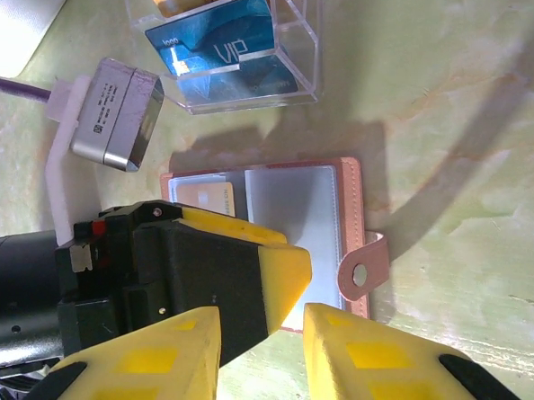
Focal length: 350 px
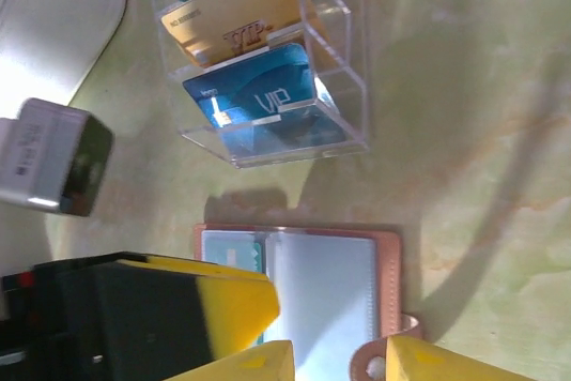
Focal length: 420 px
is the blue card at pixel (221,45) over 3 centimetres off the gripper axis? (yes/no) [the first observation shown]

Yes.

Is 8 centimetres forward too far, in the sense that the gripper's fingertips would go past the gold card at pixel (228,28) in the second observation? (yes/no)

No.

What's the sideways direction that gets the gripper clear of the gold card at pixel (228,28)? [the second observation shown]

Right.

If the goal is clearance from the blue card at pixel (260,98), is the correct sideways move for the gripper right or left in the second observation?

Right.

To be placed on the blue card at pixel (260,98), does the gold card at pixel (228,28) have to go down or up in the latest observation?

Down.

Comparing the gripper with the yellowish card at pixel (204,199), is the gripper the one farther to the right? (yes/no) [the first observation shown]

Yes.

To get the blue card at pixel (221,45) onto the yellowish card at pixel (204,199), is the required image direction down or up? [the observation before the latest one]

Down.

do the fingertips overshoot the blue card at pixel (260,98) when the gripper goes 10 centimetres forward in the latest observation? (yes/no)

No.

